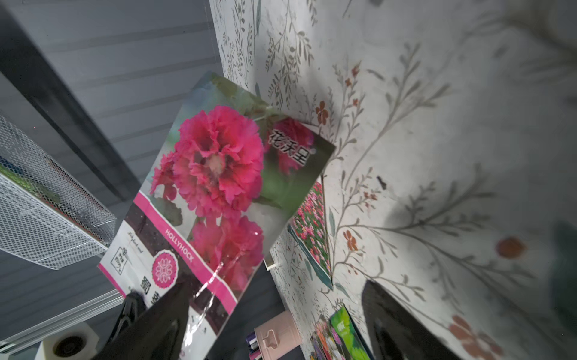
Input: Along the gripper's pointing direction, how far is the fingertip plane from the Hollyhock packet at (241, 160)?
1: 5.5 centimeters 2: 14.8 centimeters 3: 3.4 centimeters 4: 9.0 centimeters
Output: 1
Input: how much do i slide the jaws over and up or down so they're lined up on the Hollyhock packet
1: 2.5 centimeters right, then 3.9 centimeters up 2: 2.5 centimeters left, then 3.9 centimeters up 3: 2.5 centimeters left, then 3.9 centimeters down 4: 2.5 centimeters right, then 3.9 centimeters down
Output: 2
